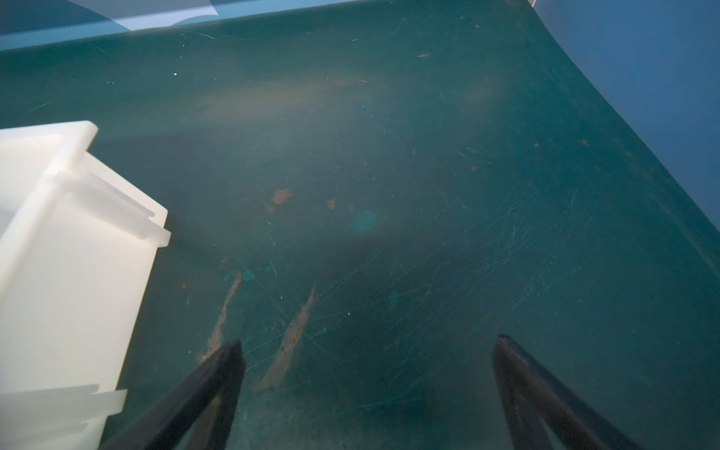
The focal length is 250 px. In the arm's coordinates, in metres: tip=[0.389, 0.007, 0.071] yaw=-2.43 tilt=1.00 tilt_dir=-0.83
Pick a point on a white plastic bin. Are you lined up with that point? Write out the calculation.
White plastic bin: at (83, 233)
Spot straight below the gripper: (362, 360)
Error right in the image ≈ -0.140 m
Error up in the image ≈ 0.052 m
Image right, in the arm's axes = (cos(yaw), sin(yaw)) = (cos(-2.43), sin(-2.43)) = (-0.757, -0.653)
Image up, in the arm's axes = (-sin(yaw), cos(yaw)) = (0.653, -0.757)
Move = error right × image right + error up × image up = -0.140 × (-0.757, -0.653) + 0.052 × (0.653, -0.757) = (0.140, 0.052) m
Goal = tip + move = (0.389, 0.007) + (0.140, 0.052) = (0.529, 0.059) m
Distance to move = √(0.140² + 0.052²) = 0.149 m
Lined up (within 0.02 m)? 0.149 ≥ 0.02, so no
